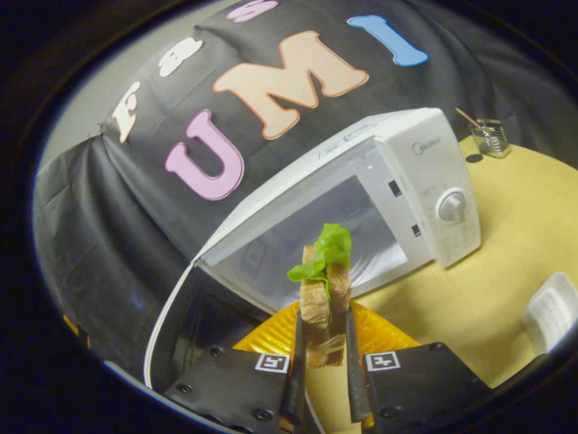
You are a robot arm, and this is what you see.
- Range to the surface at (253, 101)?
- around 0.43 meters
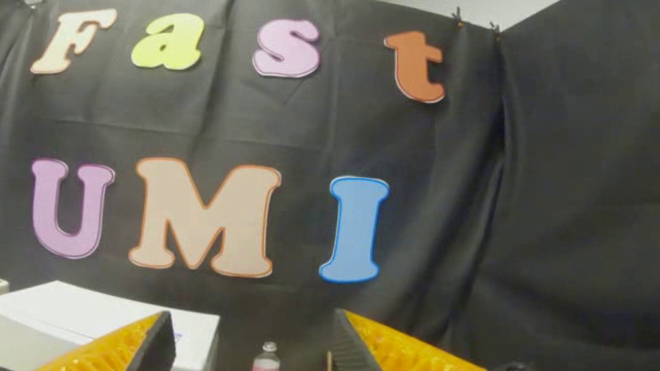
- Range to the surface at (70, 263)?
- around 0.63 meters
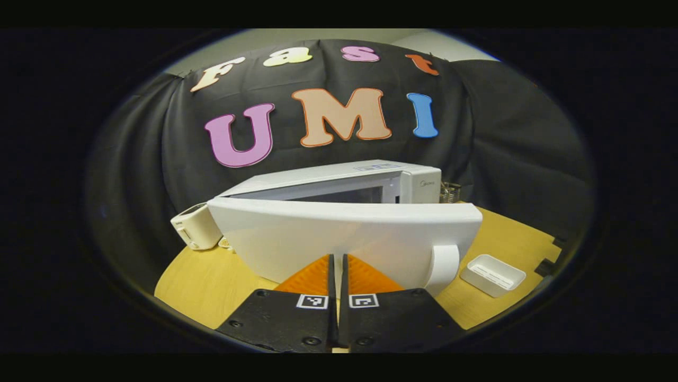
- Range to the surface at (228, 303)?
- around 0.23 meters
